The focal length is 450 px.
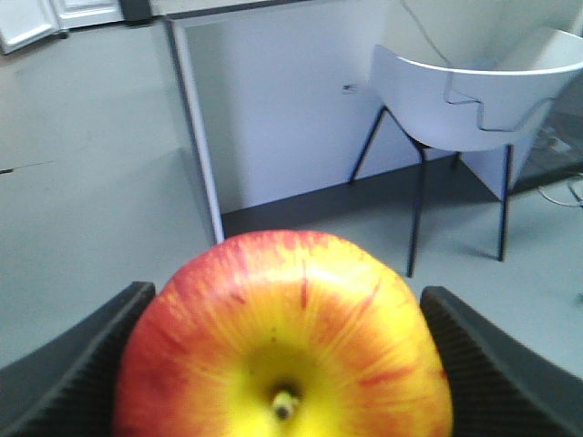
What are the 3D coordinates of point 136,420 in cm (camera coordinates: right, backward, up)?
(-3.0, -9.0, -4.3)

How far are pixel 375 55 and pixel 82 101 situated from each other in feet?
5.377

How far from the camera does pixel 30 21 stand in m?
2.592

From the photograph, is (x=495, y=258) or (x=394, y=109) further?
(x=495, y=258)

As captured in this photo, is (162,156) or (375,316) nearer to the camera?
(375,316)

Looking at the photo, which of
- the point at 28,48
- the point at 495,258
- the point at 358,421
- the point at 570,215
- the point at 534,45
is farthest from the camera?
the point at 28,48

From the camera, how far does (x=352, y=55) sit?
143.7cm

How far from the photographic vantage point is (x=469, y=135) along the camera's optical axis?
124.1cm

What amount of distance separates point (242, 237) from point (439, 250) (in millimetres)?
1652

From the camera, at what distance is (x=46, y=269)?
1.593m

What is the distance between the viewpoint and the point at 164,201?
181.3 cm

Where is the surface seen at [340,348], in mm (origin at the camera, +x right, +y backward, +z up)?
(10, -92, -30)

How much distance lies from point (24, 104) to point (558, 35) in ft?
7.686

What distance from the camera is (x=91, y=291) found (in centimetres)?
152.6

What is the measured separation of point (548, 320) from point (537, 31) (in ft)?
2.967

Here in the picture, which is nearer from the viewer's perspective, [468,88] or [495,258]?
[468,88]

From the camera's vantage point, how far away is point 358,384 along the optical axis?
0.090 m

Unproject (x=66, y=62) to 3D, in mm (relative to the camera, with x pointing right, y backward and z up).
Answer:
(-1274, -2580, 808)

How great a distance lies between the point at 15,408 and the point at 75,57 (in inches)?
116.29

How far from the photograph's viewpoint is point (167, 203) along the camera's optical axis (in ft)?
5.922

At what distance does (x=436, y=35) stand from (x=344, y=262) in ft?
5.145

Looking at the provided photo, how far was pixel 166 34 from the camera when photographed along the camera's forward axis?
0.957 meters

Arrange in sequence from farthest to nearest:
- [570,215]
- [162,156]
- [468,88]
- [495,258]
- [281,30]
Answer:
[162,156]
[570,215]
[495,258]
[281,30]
[468,88]
